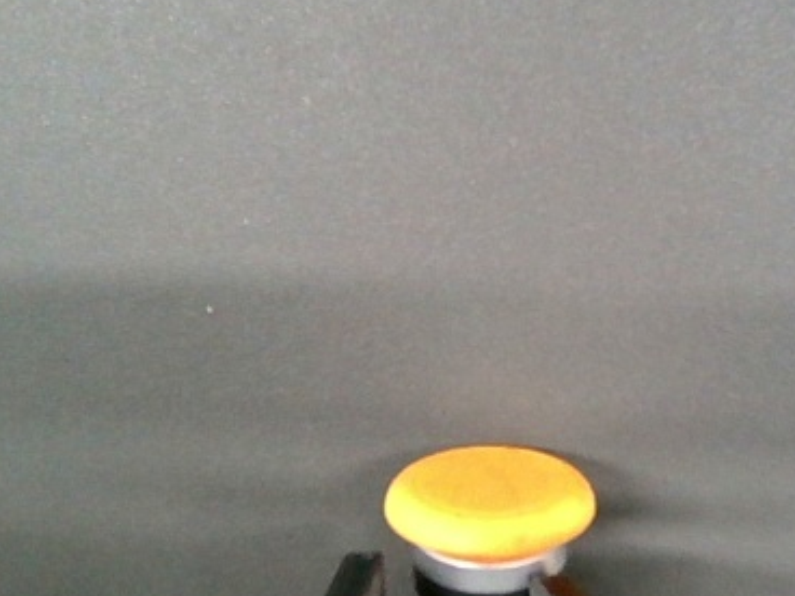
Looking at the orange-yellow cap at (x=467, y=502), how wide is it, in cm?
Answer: 4.0 centimeters.
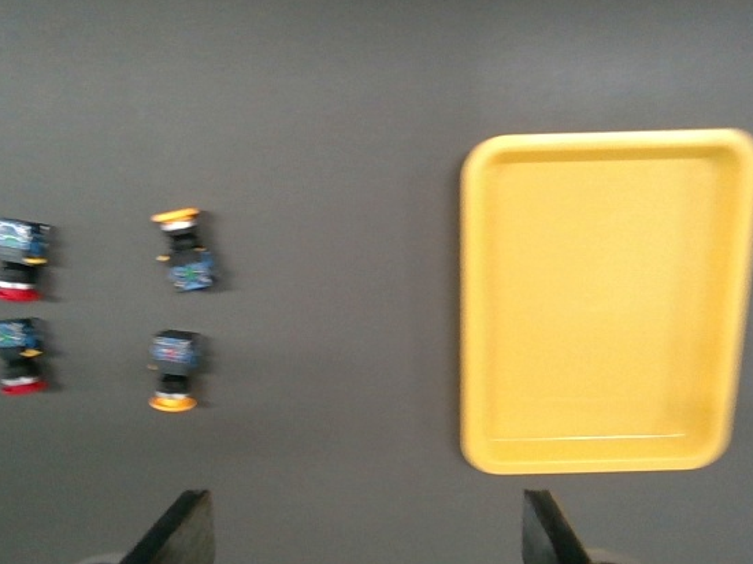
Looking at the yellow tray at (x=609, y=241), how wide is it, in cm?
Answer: 27.1 centimeters.
